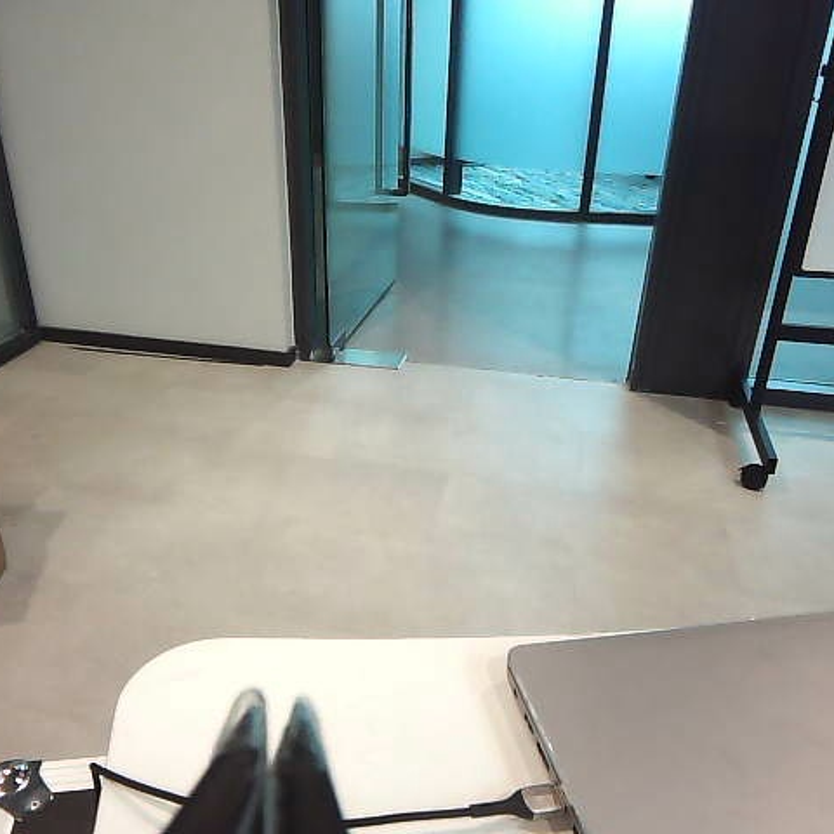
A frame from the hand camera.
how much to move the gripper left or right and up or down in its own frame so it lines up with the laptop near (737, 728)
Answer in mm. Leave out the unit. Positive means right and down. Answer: [187, 227]
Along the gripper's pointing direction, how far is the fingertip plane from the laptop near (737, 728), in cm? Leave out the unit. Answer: 19.1
